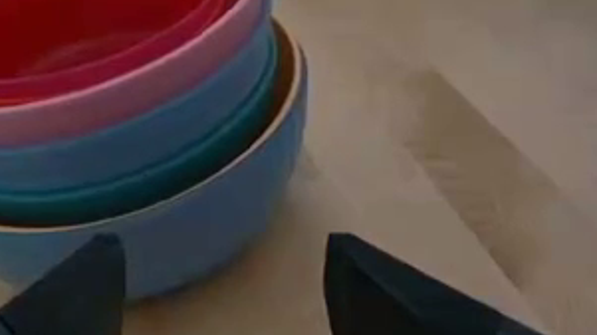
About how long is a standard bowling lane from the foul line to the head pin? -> A standard bowling lane is about 18.3 metres, or 60 feet, from the foul line to the head pin.
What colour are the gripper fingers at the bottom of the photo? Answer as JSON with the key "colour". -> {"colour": "black"}
How far do you reckon the red bowl at (82, 16) is from the large pale blue bowl at (191, 228), in centimetres? -> The distance is about 14.2 cm.
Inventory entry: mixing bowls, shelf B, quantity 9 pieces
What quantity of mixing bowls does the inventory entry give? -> 9 pieces
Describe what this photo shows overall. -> A stack of nested, colourful bowls sits on a light wooden surface at the left of the view. The dark fingers of a gripper reach in from the bottom edge. The rest of the surface in view looks empty.
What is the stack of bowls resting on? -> The stack of bowls is resting on a wooden surface.
